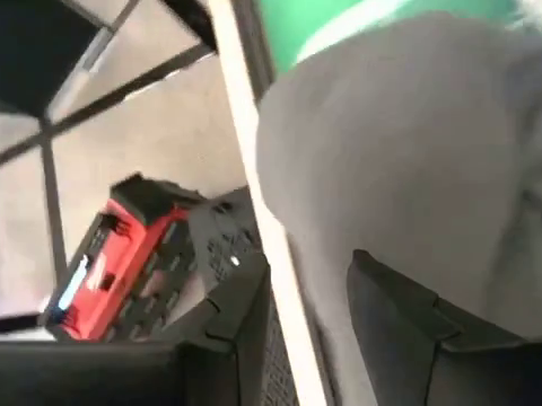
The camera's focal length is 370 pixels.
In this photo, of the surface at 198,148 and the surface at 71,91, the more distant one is the surface at 71,91.
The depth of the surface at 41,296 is 1.57 m.
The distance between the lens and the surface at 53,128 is 1.69 m.
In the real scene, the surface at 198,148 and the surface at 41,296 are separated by 0.96 m, point to point.
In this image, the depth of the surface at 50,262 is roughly 1.57 m.
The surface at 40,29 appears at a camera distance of 1.44 m.
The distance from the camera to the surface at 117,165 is 1.51 m.
